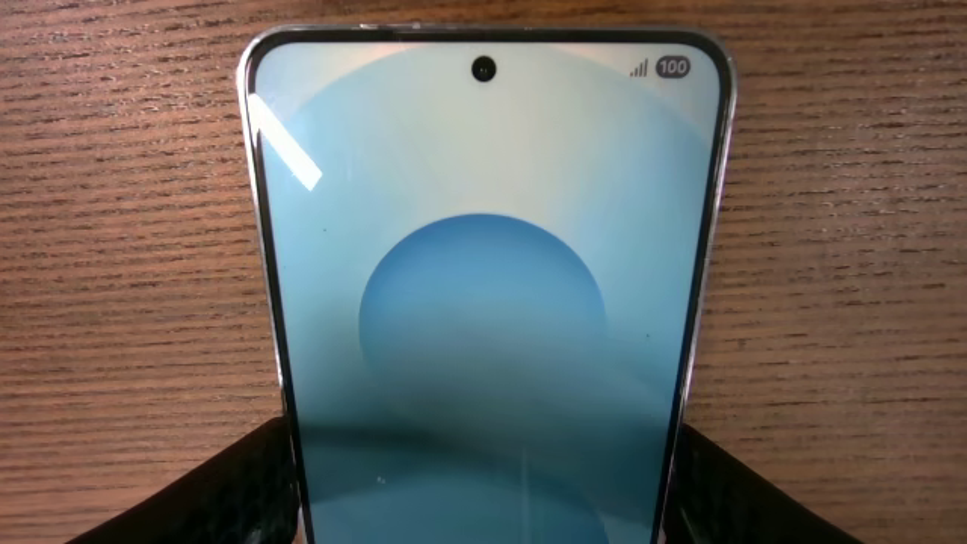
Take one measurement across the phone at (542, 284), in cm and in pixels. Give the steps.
Actual size: about 7.0 cm
Edges: (268, 284), (701, 284)
Size in the image = 701 - 268 = 433 px
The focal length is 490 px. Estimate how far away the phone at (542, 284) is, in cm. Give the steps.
Depth = focal length * actual size / size in the image = 490 * 7.0 / 433 = 7.9 cm
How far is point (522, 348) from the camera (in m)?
0.08
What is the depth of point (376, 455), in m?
0.09
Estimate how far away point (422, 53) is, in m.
0.07
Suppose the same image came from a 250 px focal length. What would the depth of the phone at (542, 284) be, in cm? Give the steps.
Depth = focal length * actual size / size in the image = 250 * 7.0 / 433 = 4.0 cm
